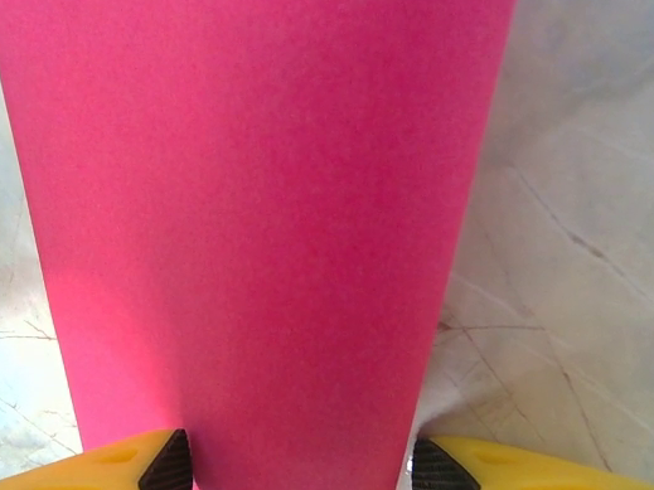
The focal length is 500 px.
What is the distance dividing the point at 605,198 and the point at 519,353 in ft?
0.085

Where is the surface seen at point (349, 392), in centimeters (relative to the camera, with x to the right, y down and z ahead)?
(0.4, 2.5, 8.3)

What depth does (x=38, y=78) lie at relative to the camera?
0.084 m

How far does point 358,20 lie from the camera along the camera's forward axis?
0.062 metres

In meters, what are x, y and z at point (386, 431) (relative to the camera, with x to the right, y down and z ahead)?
(0.010, 0.033, 0.086)

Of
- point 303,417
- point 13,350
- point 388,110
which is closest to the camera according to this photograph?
point 388,110

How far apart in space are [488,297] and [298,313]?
0.029 metres

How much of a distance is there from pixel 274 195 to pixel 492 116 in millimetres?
32

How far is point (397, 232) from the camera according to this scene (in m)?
0.071

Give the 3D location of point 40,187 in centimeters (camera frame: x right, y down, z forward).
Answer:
(-5.6, -1.1, 9.5)

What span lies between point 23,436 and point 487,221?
15.0 centimetres

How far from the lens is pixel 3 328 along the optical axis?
12.4 cm

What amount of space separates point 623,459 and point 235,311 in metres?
0.065

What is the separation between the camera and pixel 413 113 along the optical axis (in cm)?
6.5

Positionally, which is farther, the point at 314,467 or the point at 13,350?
the point at 13,350

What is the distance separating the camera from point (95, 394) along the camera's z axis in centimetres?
11.4

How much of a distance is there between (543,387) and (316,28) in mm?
61

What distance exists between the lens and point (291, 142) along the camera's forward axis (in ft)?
0.231

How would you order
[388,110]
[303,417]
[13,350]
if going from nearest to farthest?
[388,110] → [303,417] → [13,350]

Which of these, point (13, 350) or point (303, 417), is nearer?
point (303, 417)

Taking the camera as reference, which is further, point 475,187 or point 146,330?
point 146,330

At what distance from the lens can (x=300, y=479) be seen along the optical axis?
9.3 centimetres

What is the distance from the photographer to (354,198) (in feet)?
0.231
